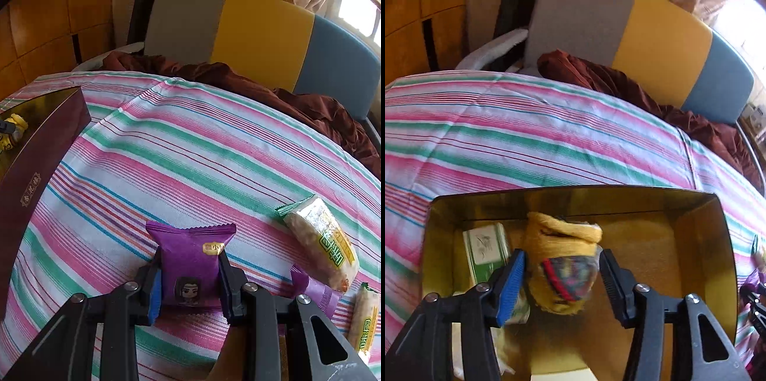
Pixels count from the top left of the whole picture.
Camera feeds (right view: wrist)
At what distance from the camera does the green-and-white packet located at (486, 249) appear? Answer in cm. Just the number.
10.4
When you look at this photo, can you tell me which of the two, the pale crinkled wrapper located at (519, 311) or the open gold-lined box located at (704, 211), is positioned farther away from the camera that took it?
open gold-lined box
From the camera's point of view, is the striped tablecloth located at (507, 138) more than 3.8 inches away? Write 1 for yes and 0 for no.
1
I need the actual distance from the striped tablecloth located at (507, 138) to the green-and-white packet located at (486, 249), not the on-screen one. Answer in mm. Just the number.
135
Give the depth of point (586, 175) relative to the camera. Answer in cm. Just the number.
19.1
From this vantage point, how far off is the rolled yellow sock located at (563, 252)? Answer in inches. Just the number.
4.1
